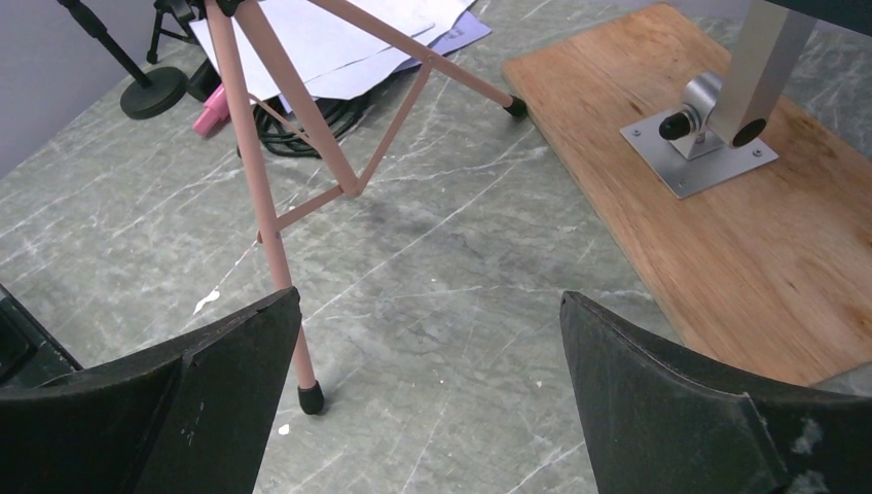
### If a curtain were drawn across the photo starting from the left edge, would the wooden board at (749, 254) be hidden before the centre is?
No.

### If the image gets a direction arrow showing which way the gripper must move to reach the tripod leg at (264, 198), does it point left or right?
Left.

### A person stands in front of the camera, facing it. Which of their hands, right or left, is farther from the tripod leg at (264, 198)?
Left.

